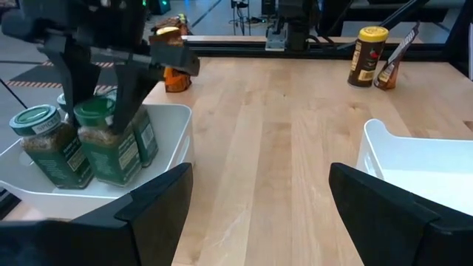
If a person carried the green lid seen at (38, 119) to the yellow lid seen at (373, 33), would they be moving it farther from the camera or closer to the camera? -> Farther.
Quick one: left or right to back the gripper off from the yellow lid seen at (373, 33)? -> Left.
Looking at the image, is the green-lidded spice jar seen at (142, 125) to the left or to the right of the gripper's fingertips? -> Left.
